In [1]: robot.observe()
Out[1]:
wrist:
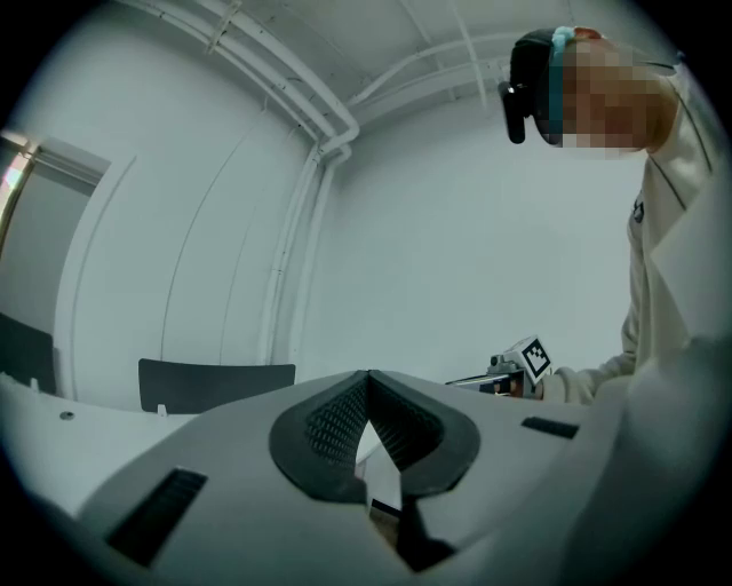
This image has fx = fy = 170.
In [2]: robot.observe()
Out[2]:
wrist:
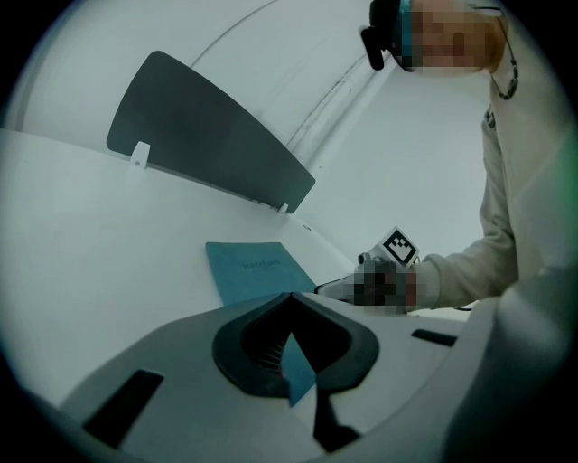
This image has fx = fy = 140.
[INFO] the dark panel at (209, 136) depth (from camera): 0.29 m
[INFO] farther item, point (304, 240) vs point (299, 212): Point (299, 212)
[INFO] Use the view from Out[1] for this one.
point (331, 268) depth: 1.35 m
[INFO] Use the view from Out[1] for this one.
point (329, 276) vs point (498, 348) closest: Point (498, 348)
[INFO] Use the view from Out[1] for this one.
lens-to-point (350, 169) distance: 1.70 m
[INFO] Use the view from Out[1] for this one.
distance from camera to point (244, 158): 0.83 m
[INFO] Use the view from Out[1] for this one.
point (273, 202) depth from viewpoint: 1.05 m
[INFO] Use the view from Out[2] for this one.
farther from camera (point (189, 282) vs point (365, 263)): Point (365, 263)
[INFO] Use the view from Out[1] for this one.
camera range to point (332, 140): 1.22 m
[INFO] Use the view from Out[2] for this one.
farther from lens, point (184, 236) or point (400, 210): Point (400, 210)
